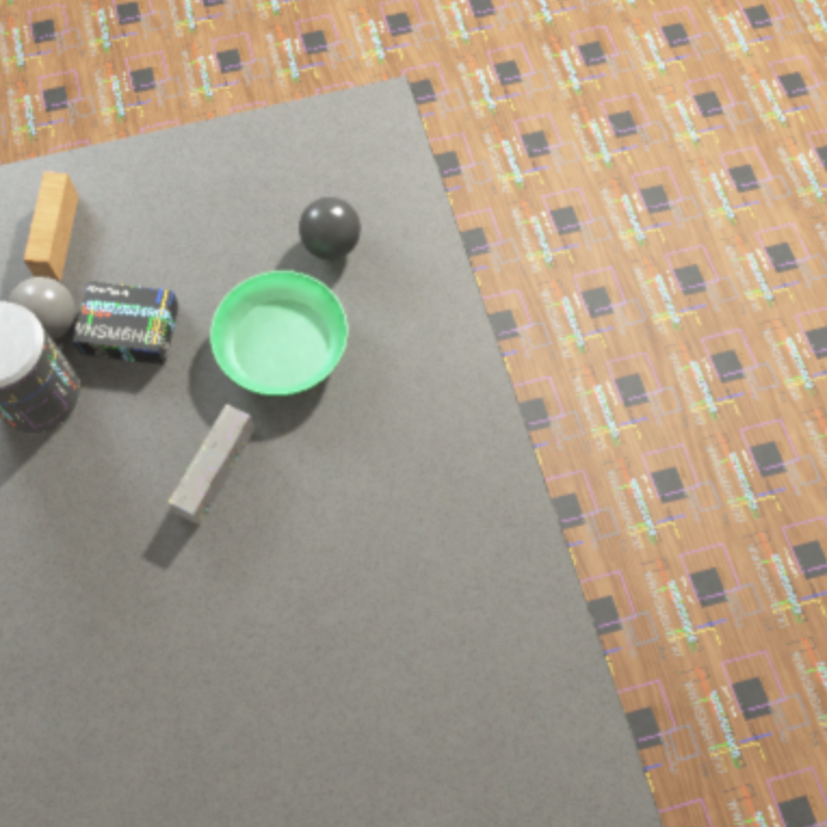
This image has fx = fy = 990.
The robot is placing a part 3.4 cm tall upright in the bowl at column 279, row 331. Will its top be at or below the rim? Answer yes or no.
no
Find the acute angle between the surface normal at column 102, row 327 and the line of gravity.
0 degrees
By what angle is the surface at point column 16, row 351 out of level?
0 degrees
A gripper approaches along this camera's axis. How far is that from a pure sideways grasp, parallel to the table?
69 degrees
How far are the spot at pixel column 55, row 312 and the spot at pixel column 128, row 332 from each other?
6.4 cm
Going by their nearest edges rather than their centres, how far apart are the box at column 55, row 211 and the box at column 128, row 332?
3.8 cm
